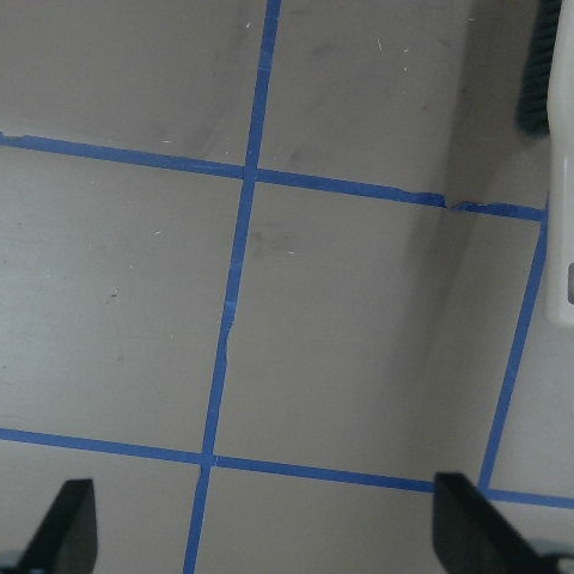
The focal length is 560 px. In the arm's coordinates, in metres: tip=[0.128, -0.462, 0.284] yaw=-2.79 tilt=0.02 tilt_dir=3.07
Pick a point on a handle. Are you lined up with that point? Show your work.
Handle: pixel (571, 158)
Going straight down, the gripper lands at: (230, 320)
Gap right in the image ≈ 0.225 m
Gap up in the image ≈ 0.114 m
Image right, in the arm's axes = (cos(yaw), sin(yaw)) = (cos(-2.79), sin(-2.79)) = (-0.939, -0.344)
Image up, in the arm's axes = (-sin(yaw), cos(yaw)) = (0.344, -0.939)
Move = gap right × image right + gap up × image up = 0.225 × (-0.939, -0.344) + 0.114 × (0.344, -0.939) = (-0.172, -0.184) m
Target = tip + move = (0.128, -0.462) + (-0.172, -0.184) = (-0.044, -0.646) m
Distance to move = √((-0.172)² + (-0.184)²) = 0.252 m
Lined up (within 0.02 m)? 0.252 ≥ 0.02, so no
